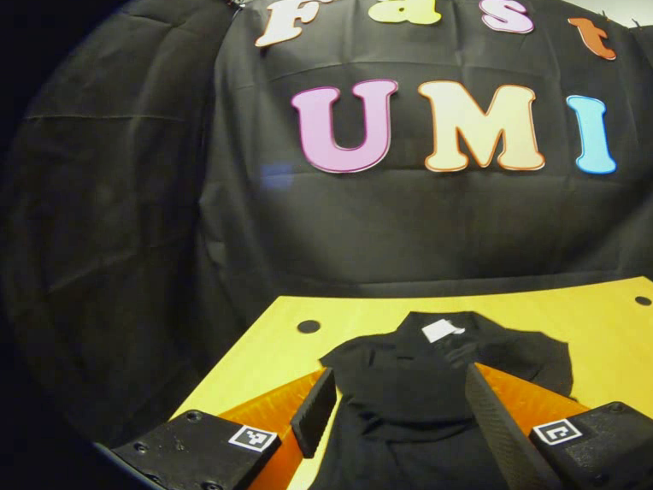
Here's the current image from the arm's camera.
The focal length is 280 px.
the camera and the white label at (442,330) less than 800mm apart? It may not be in the frame, in which case answer "unknown".
yes

Measure how far the black garment at (413,385) and the spot at pixel (495,406) are from each other. [millimeters]
It may not be in the frame, in which case answer "unknown".
281

Point to a black cloth wall, then give the depth in millimeters. It may not be in the frame, in which case answer "unknown".
(447,223), 670mm

